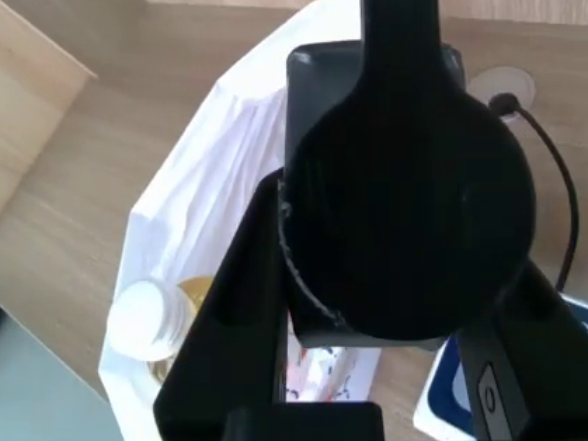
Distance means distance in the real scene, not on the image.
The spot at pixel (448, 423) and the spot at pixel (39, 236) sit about 53.9 centimeters from each other.
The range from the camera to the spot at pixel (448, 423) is 25.2 centimeters.
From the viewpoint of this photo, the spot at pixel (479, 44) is 41.3 centimeters away.
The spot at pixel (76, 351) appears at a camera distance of 47.8 centimeters.
